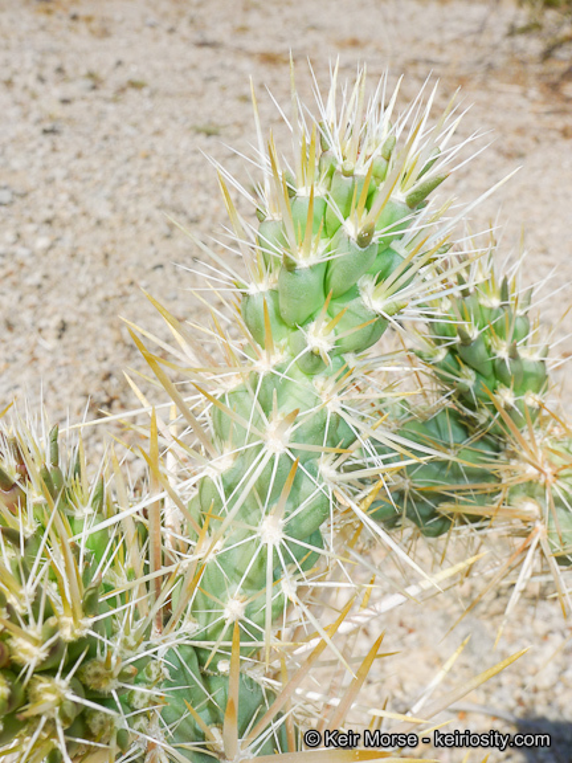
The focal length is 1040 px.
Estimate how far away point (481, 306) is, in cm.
30.1
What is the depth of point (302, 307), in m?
0.227
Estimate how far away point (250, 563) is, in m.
0.232
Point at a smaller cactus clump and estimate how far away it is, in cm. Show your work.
Position in the image: (487, 349)
Opposite edges: (468, 266), (501, 436)
Apparent size = √((501 − 468)² + (436 − 266)²) = 173 px
True size ≈ 5.0 cm
Depth = focal length × true size / apparent size = 1040 × 5.0 / 173 = 30.1 cm
